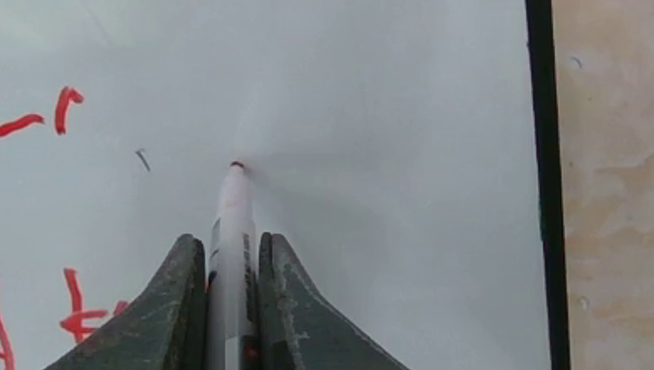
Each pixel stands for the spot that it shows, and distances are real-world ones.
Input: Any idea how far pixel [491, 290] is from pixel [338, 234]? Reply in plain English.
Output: Estimated: 4.9cm.
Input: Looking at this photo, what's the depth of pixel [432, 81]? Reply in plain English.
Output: 18.4cm.
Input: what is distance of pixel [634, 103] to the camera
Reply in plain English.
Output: About 32.2cm from the camera.
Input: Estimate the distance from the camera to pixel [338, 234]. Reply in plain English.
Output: Its depth is about 21.1cm.
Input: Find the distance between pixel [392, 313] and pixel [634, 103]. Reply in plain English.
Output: Somewhere around 16.5cm.
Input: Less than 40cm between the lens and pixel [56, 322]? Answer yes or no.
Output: Yes.
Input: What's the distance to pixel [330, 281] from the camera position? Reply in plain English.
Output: The depth is 22.0cm.
